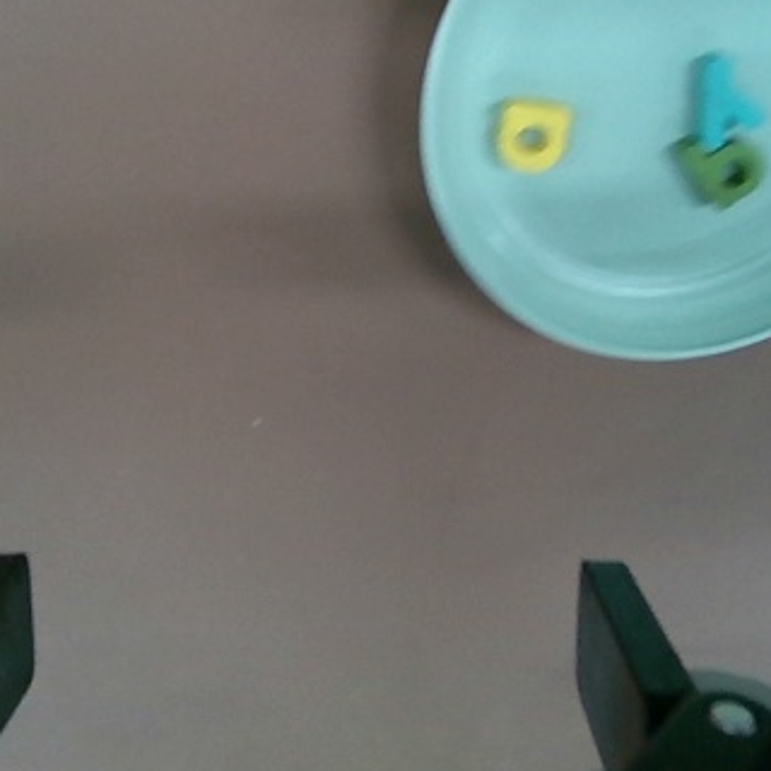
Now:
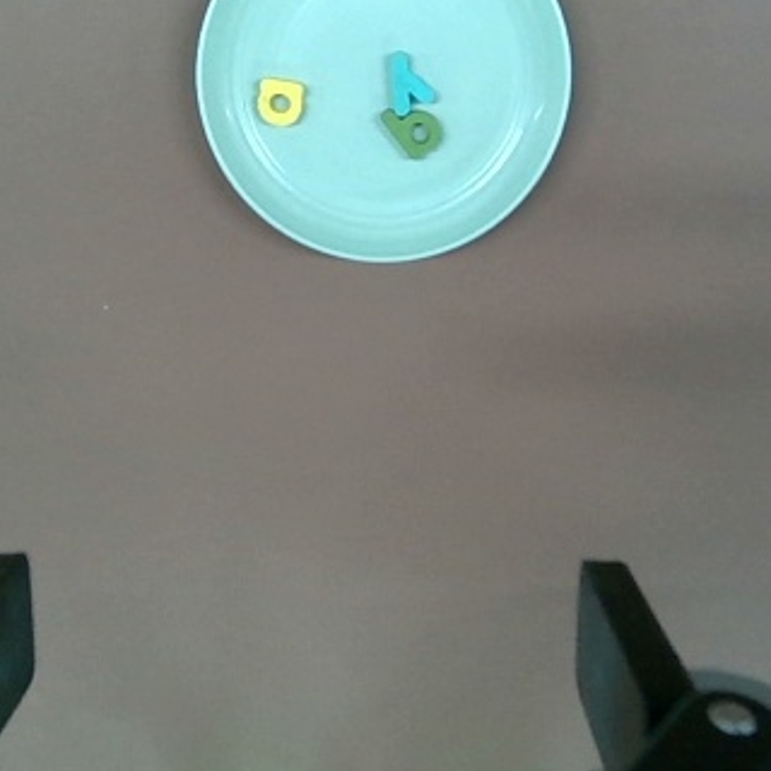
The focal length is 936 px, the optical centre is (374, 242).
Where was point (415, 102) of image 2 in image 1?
[730, 129]
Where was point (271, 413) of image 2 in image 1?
[480, 535]
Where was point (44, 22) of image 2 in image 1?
[155, 26]
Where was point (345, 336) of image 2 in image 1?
[588, 437]
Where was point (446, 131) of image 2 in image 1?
[769, 169]
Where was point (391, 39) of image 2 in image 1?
[704, 34]
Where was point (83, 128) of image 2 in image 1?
[220, 185]
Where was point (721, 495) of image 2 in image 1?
out of view
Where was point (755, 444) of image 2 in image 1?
out of view
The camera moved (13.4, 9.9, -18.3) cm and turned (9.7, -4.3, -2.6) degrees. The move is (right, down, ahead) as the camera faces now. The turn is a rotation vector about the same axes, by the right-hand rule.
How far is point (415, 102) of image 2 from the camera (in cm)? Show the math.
Same point in image 1: (730, 129)
Lens distortion: small
Without the rotation = (730, 129) rotated by (-9.7, 4.3, 2.6) degrees = (812, 305)
Shift in x = 812 - 415 = 397 px
Pixels from centre = 812 - 374 = 438 px
Depth = (focal length * move right - pixels from centre * move ahead) / shift = (936 * 13.4 - 438 * (-18.3)) / 397 = (12542.4 - (-8015.4)) / 397 = 20557.8 / 397 = 51.8 cm
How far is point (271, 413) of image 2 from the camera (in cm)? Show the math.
Same point in image 1: (480, 535)
Lens distortion: small
Without the rotation = (480, 535) rotated by (-9.7, 4.3, 2.6) degrees = (544, 732)
Shift in y = 732 - 413 = 319 px
Pixels from centre = 732 - 242 = 490 px
Depth = (focal length * move down - pixels from centre * move ahead) / shift = (936 * 9.9 - 490 * (-18.3)) / 319 = (9266.4 - (-8967)) / 319 = 18233.4 / 319 = 57.2 cm
